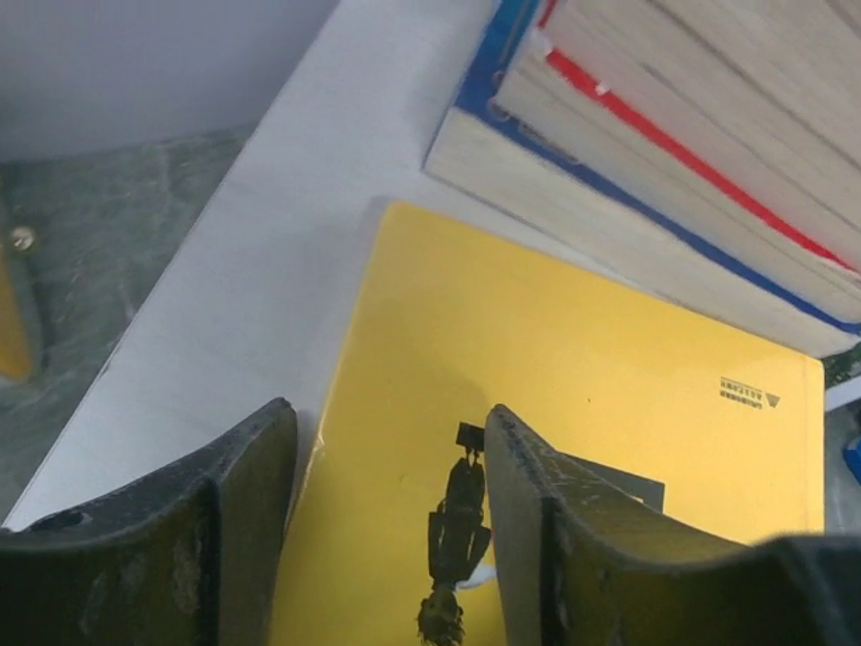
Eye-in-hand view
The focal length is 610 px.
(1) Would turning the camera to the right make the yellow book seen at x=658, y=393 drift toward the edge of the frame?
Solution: no
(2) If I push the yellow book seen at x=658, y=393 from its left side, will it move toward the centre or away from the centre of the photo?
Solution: away from the centre
